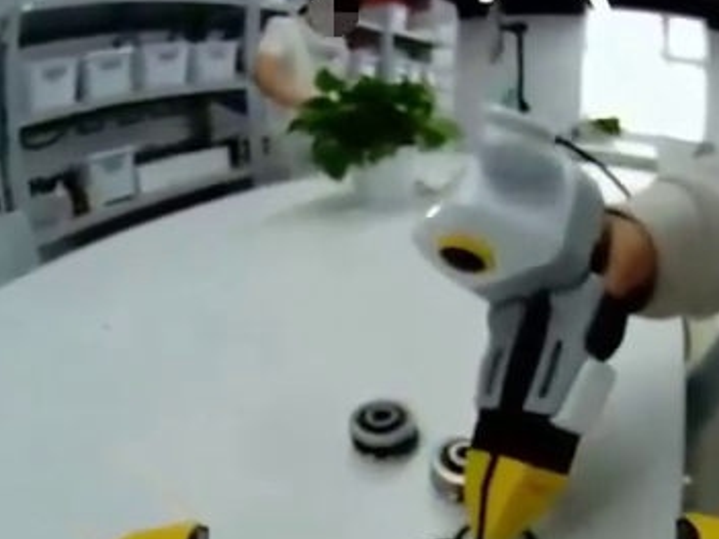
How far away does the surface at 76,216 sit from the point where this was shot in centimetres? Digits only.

196.4

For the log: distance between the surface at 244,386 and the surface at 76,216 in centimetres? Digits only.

219.8

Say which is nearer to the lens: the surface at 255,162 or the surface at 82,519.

surface at 82,519

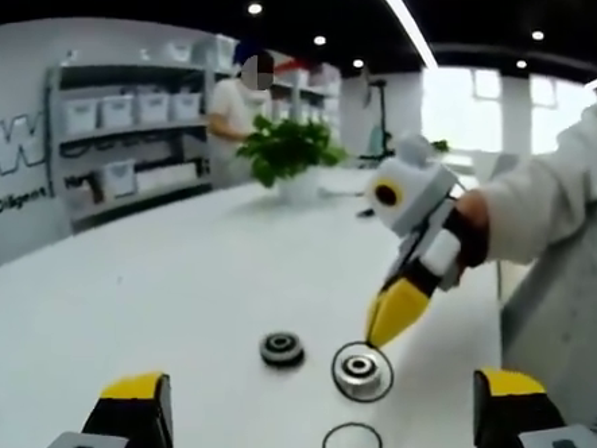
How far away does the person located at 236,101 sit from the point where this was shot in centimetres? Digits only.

163.9

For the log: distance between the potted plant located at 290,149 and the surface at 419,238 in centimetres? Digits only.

68.5

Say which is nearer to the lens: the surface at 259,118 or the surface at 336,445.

surface at 336,445

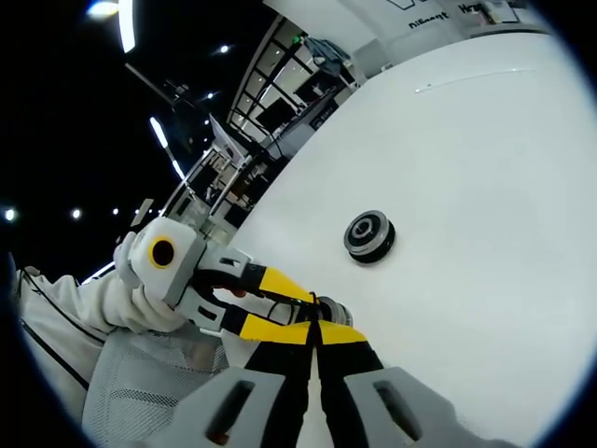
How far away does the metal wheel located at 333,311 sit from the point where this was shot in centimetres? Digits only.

12.4

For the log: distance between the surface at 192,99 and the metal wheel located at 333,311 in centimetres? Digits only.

91.7

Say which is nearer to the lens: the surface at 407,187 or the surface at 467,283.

surface at 467,283

